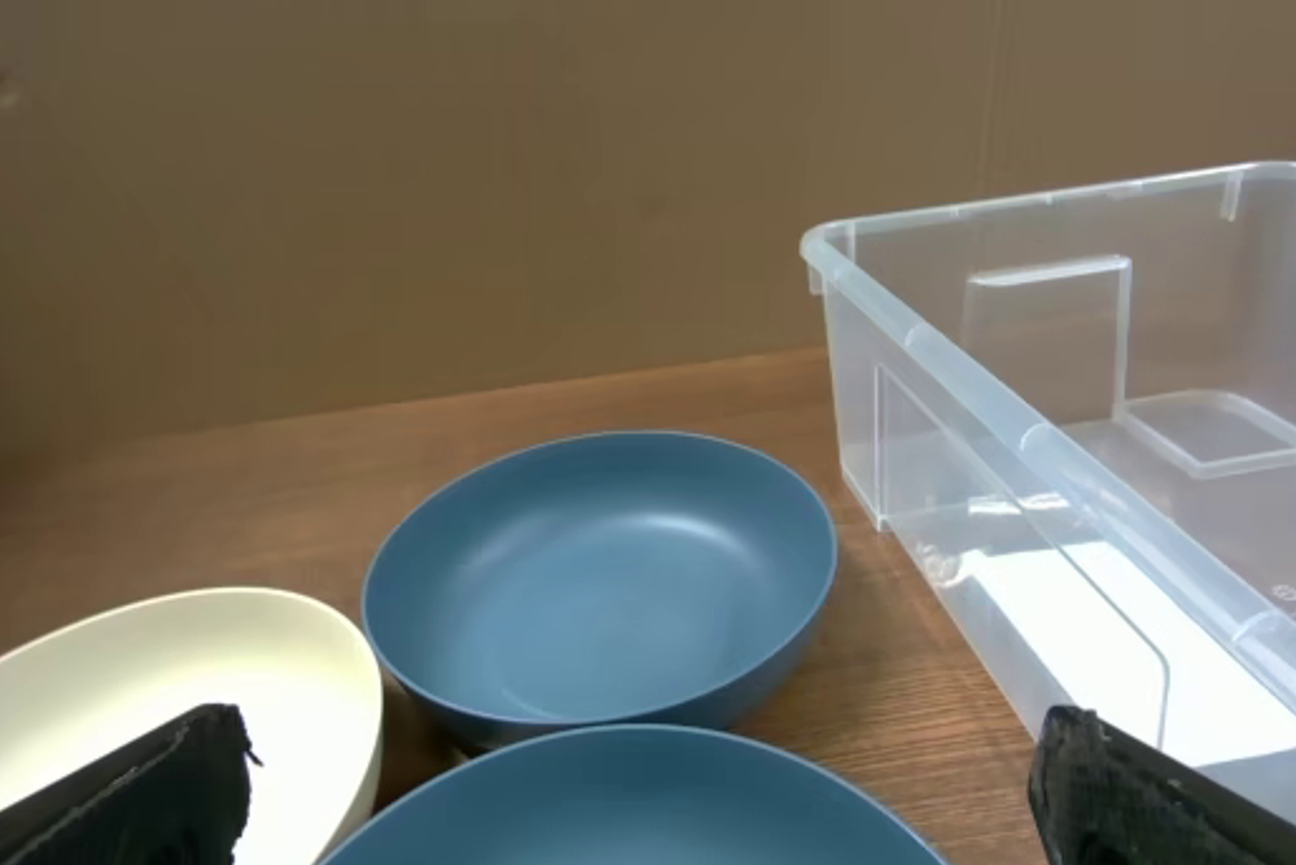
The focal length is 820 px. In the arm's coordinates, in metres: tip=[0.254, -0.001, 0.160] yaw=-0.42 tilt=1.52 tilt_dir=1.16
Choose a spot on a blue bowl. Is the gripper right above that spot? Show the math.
Blue bowl: at (596, 591)
Going straight down, the gripper lands: below the picture
Error right in the picture ≈ -0.045 m
Error up in the picture ≈ 0.248 m
Picture right, in the arm's axes = (cos(yaw), sin(yaw)) = (cos(-0.42), sin(-0.42)) = (0.913, -0.408)
Picture up, in the arm's axes = (-sin(yaw), cos(yaw)) = (0.408, 0.913)
Move = error right · picture right + error up · picture up = -0.045 · (0.913, -0.408) + 0.248 · (0.408, 0.913) = (0.060, 0.245) m
Goal = tip + move = (0.254, -0.001) + (0.060, 0.245) = (0.314, 0.244) m
Distance to move = √(0.060² + 0.245²) = 0.252 m
Lined up (within 0.02 m)? 0.252 ≥ 0.02, so no
